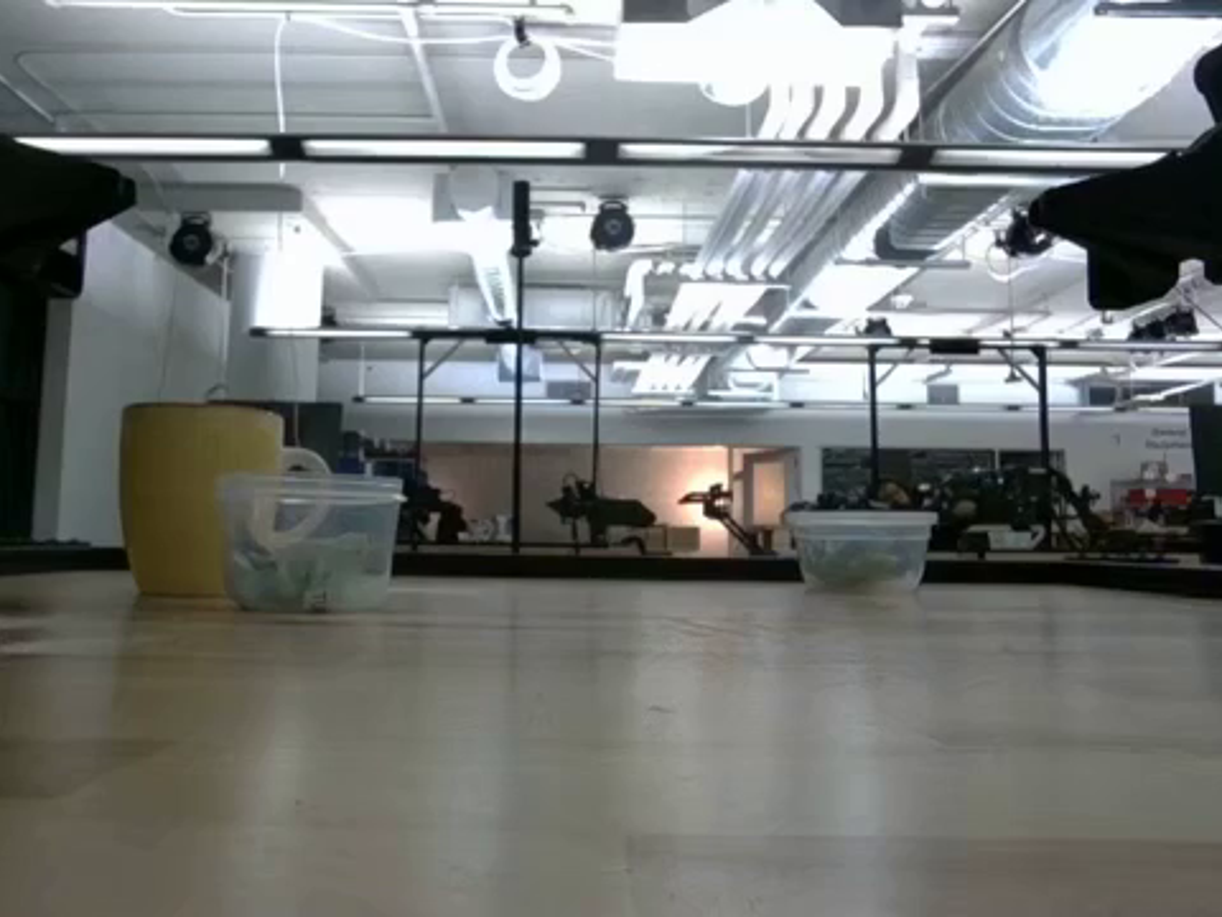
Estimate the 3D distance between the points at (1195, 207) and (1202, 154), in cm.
2.2
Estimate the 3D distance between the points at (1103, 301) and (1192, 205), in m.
0.10
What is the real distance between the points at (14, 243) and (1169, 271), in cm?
53.7
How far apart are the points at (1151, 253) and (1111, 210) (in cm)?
4.2
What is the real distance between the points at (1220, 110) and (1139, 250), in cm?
8.2
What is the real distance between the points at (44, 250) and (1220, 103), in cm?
56.1
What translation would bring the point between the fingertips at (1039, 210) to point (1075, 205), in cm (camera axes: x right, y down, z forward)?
1.0, 0.1, -1.1
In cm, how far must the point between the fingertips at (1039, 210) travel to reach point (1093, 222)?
2.3
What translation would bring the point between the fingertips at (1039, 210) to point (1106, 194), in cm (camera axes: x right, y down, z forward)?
2.1, -0.2, -1.5
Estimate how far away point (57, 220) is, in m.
0.38
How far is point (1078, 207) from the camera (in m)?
0.37
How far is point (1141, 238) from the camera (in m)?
0.36
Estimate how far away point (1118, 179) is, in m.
0.37
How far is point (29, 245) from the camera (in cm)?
38.1
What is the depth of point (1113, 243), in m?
0.39
